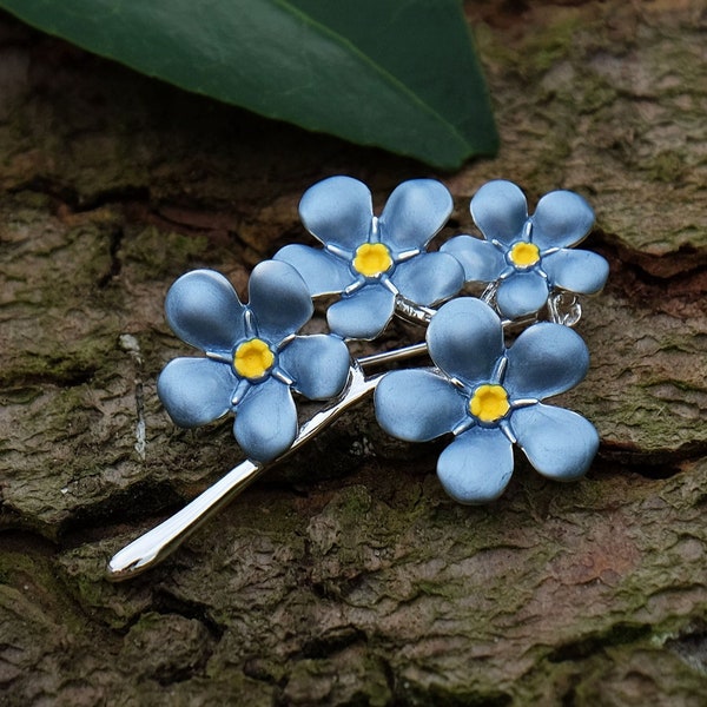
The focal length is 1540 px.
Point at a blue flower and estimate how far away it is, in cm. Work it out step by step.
Pixel: (491, 400)
Edge pixels: (385, 376), (595, 430)
Apparent size = sqrt((595 - 385)^2 + (430 - 376)^2) = 217 px
Actual size ≈ 1.8 cm
Distance = focal length * actual size / apparent size = 1540 * 1.8 / 217 = 12.8 cm
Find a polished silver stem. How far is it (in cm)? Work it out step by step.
Pixel: (237, 481)
Edge pixels: (107, 577), (423, 344)
Apparent size = sqrt((423 - 107)^2 + (577 - 344)^2) = 393 px
Actual size ≈ 3.3 cm
Distance = focal length * actual size / apparent size = 1540 * 3.3 / 393 = 12.9 cm
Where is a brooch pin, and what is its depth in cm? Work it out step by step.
Pixel: (362, 311)
Edge pixels: (164, 403), (602, 283)
Apparent size = sqrt((602 - 164)^2 + (403 - 283)^2) = 454 px
Actual size ≈ 3.9 cm
Distance = focal length * actual size / apparent size = 1540 * 3.9 / 454 = 13.2 cm
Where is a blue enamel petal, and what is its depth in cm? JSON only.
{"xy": [418, 404], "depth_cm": 13.0}
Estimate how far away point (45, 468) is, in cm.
13.3
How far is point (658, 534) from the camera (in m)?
0.13
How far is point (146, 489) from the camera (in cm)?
13.2
